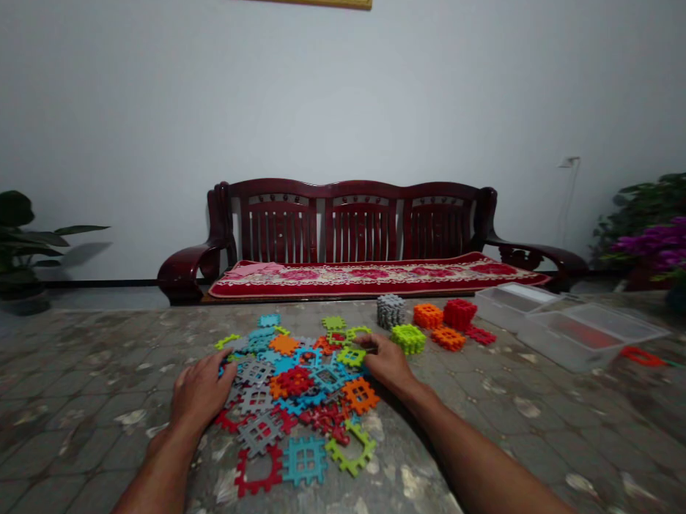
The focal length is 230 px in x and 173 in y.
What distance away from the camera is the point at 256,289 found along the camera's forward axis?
0.939 meters

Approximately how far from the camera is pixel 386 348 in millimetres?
407

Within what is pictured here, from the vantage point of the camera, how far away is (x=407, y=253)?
1.566 meters

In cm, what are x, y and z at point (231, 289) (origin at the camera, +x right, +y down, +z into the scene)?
(-46.5, 18.1, 92.3)

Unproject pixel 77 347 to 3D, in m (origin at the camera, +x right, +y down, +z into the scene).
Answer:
(-0.554, 0.252, 0.443)

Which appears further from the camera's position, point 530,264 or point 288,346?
point 530,264

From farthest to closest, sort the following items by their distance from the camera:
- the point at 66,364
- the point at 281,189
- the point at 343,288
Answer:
the point at 281,189, the point at 343,288, the point at 66,364

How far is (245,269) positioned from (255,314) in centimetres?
71.7

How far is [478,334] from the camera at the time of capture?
57.0 cm

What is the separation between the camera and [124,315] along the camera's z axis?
0.562m

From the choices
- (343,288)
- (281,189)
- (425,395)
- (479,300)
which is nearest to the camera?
(425,395)

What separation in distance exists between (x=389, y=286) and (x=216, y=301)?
72.4 centimetres

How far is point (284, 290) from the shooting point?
3.110ft

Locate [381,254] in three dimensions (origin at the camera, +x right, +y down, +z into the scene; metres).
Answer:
(0.246, -0.026, 1.552)

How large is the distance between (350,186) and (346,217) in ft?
0.826

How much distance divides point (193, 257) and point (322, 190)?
855 millimetres

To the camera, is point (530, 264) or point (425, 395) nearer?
point (425, 395)

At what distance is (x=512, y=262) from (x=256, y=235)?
152.4 cm

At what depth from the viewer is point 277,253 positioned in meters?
1.380

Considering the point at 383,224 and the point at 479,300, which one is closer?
the point at 479,300

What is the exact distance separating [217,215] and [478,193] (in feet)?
5.290

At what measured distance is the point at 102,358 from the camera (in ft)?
1.382

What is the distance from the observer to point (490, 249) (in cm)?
155.3
